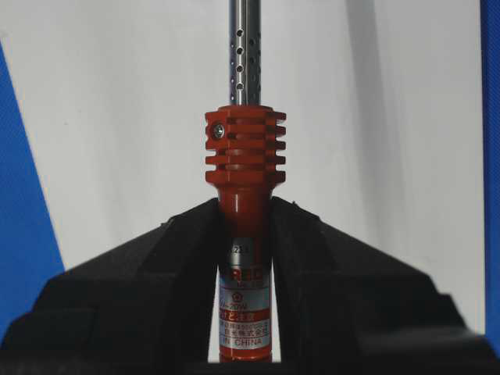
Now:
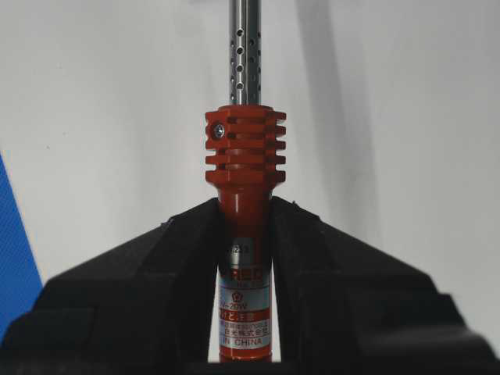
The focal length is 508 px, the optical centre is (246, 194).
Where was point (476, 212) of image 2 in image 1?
[440, 182]
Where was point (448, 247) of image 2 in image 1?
[417, 213]
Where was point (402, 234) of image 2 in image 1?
[376, 202]
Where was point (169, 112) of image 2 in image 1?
[170, 93]
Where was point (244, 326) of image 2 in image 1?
moved
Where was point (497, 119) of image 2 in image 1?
[453, 98]
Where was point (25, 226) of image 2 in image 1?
[44, 195]
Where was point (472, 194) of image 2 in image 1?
[436, 165]
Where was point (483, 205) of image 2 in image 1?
[446, 175]
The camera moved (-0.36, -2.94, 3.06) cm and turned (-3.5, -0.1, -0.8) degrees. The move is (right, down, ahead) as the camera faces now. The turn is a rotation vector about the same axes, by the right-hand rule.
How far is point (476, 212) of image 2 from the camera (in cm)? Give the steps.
Same point in image 1: (440, 182)
Lens distortion: small
Corrected for the turn = (440, 182) rotated by (3.5, 0.1, 0.8) degrees = (442, 154)
Disparity in y = 154 - 212 = -58 px
Pixels from centre = 154 - 194 = -40 px
Depth = (focal length * move down - pixels from centre * move ahead) / disparity = (508 * (-2.94) - (-40) * 3.06) / (-58) = (-1493.52 - (-122.4)) / (-58) = -1371.12 / (-58) = 23.6 cm
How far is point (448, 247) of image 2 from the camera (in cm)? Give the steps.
Same point in image 1: (417, 213)
Lens distortion: small
Corrected for the turn = (417, 213) rotated by (3.5, 0.1, 0.8) degrees = (418, 184)
Disparity in y = 184 - 247 = -63 px
Pixels from centre = 184 - 194 = -10 px
Depth = (focal length * move down - pixels from centre * move ahead) / disparity = (508 * (-2.94) - (-10) * 3.06) / (-63) = (-1493.52 - (-30.6)) / (-63) = -1462.92 / (-63) = 23.2 cm
